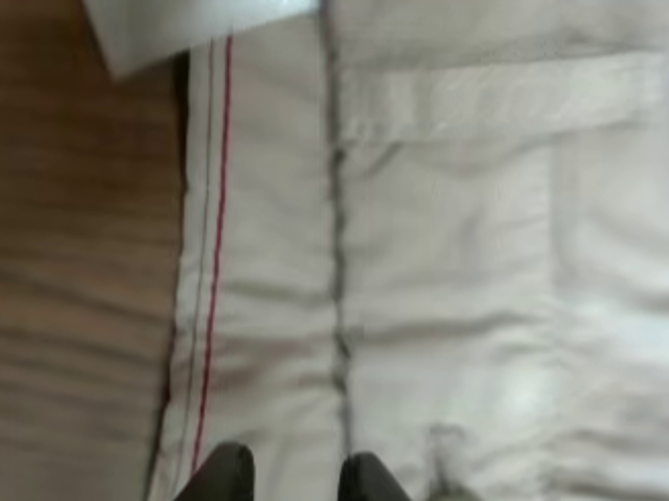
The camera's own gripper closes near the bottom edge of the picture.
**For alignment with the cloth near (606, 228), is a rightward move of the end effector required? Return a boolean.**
True

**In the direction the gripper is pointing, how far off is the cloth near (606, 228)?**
That'd be 4.7 cm.

